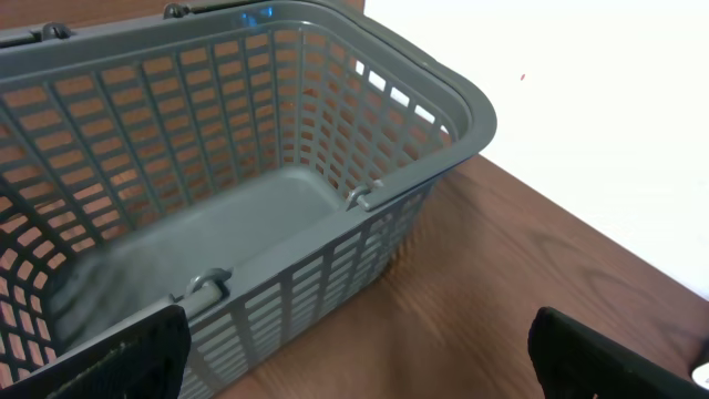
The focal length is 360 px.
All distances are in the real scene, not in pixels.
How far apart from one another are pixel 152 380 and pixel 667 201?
66.1 cm

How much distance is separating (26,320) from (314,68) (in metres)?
0.394

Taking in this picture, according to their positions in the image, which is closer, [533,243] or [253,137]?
[253,137]

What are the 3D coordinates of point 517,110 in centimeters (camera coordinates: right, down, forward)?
(27.2, -15.3, 60.7)

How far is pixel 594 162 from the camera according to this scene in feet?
1.840

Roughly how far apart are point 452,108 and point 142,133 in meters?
0.321

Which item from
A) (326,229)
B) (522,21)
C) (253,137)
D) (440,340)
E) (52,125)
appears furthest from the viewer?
(522,21)

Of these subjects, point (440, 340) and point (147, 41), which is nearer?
point (147, 41)

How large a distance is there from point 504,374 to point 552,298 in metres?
0.143

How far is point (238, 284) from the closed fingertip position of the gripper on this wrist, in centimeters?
10.2

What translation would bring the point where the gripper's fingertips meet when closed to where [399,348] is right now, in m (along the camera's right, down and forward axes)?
(0.052, 0.145, 0.337)

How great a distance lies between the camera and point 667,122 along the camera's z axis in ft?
1.556

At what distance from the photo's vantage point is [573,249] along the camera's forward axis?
56.9 cm

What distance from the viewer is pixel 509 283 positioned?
0.513 m

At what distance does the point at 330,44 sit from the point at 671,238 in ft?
1.873

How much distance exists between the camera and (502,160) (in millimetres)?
671

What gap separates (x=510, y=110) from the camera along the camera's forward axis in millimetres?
616

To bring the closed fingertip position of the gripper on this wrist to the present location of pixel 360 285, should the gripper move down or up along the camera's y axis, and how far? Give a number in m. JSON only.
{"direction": "down", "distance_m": 0.068}

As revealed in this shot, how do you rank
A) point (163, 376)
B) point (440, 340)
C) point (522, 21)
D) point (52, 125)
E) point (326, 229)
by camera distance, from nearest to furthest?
point (163, 376), point (326, 229), point (52, 125), point (440, 340), point (522, 21)

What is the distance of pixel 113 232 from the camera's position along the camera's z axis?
0.429 meters

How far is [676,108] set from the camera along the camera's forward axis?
1.514ft

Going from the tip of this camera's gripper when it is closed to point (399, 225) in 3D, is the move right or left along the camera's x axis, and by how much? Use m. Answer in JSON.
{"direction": "right", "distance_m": 0.040}

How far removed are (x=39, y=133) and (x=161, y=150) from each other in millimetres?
108

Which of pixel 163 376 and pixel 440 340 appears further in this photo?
pixel 440 340

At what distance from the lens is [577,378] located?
3.12 inches

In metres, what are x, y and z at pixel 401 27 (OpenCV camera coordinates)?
(0.085, -0.332, 0.687)

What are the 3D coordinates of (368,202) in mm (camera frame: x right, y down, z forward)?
(6, 1, 212)
